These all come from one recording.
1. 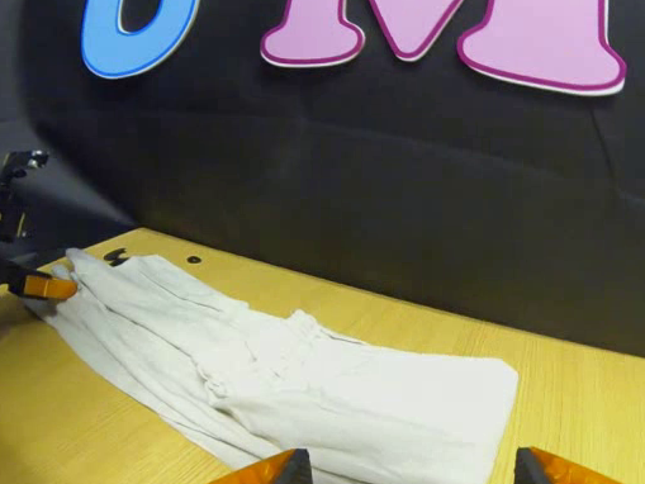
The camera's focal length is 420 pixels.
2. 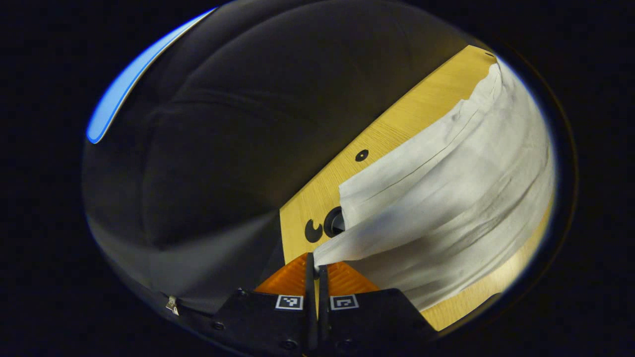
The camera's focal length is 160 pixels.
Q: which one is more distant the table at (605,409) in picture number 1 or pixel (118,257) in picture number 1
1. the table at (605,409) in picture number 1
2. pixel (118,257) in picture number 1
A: 2.
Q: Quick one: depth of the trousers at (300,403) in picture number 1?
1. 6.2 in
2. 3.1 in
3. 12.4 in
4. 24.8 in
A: 3.
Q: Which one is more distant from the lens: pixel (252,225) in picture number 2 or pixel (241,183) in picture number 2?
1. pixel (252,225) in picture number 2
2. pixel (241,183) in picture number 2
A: 1.
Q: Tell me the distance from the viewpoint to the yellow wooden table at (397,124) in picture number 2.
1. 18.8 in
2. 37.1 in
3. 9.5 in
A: 3.
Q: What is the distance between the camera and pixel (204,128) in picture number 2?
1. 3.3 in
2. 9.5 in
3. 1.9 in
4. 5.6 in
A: 4.
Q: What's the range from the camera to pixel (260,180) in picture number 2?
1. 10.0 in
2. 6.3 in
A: 1.
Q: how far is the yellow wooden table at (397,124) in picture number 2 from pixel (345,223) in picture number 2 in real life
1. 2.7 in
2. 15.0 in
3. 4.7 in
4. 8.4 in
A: 4.
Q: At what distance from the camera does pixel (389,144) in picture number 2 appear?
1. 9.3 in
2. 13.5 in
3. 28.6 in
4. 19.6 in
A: 1.
